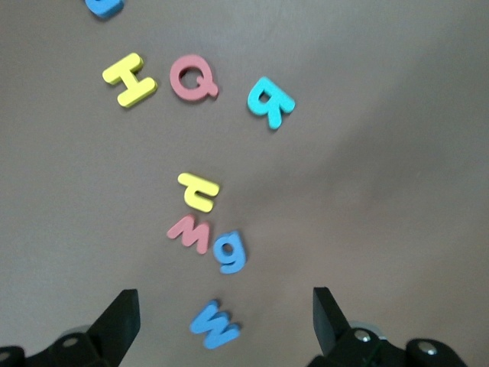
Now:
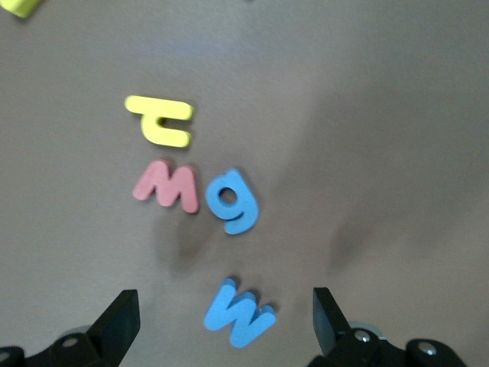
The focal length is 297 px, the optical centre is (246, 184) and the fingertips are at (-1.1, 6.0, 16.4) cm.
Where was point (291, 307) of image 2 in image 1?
[251, 328]
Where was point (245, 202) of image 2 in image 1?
[238, 254]
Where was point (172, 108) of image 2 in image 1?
[207, 186]
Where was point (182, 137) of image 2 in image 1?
[208, 206]
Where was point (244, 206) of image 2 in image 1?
[236, 257]
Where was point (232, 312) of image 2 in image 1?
[211, 324]
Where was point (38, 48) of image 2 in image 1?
[131, 128]
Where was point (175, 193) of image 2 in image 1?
[195, 239]
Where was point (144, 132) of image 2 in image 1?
[185, 197]
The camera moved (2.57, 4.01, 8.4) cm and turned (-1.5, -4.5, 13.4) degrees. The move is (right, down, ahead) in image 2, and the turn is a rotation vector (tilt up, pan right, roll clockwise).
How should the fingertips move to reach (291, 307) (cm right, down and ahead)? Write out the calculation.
Same point in image 1: (251, 328)
Lens distortion: small
Corrected for the turn = (251, 328) rotated by (1.5, 4.5, -13.4) degrees = (306, 312)
Parallax in x = 306 - 291 = 15 px
Pixels from centre = 306 - 246 = 60 px
Depth = (focal length · move right - pixels from centre · move ahead) / parallax = (297 · 2.57 - 60 · 8.4) / 15 = (763.29 - 504) / 15 = 259.29 / 15 = 17.3 cm
Right of the camera = (x - centre x) · depth / focal length = (291 - 246) · 17.3 / 297 = 2.6 cm
Down from the camera = (y - centre y) · depth / focal length = (307 - 184) · 17.3 / 297 = 7.2 cm
Offset = (right, down, depth) - fingertips = (2.6, 7.2, 17.3) - (-1.1, 6.0, 16.4) = (3.7, 1.2, 0.9) cm
Between the fingers? maybe
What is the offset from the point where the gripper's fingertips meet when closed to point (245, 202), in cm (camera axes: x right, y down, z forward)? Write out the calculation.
Same point in image 1: (238, 254)
Lens distortion: small
Corrected for the turn = (238, 254) rotated by (1.5, 4.5, -13.4) degrees = (277, 243)
Parallax in y = 243 - 202 = 41 px
Pixels from centre = 243 - 184 = 59 px
Depth = (focal length · move down - pixels from centre · move ahead) / parallax = (297 · 4.01 - 59 · 8.4) / 41 = (1190.97 - 495.6) / 41 = 695.37 / 41 = 17.0 cm
Right of the camera = (x - centre x) · depth / focal length = (245 - 246) · 17.0 / 297 = -0.1 cm
Down from the camera = (y - centre y) · depth / focal length = (202 - 184) · 17.0 / 297 = 1.0 cm
Offset = (right, down, depth) - fingertips = (-0.1, 1.0, 17.0) - (-1.1, 6.0, 16.4) = (1.0, -5.0, 0.6) cm
Between the fingers? no
